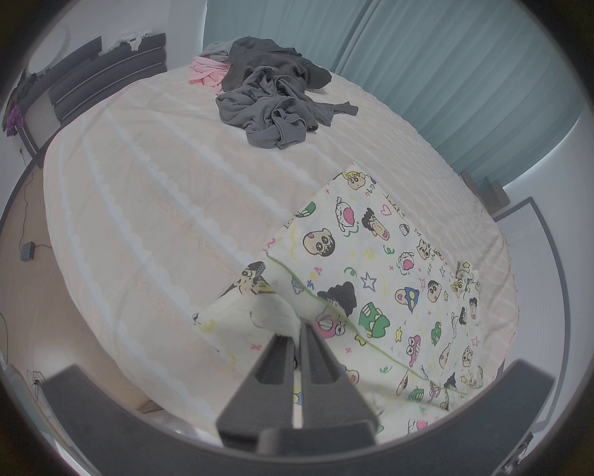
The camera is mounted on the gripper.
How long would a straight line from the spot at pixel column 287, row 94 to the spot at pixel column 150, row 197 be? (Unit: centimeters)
37.0 centimeters
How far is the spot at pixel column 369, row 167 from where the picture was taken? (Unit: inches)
13.0 inches
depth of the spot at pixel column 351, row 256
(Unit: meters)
0.214 meters
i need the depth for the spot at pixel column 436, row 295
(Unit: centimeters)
24.3 centimeters
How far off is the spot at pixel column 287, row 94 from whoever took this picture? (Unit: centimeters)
30.9 centimeters
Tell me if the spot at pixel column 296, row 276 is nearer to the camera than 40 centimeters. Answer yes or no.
yes
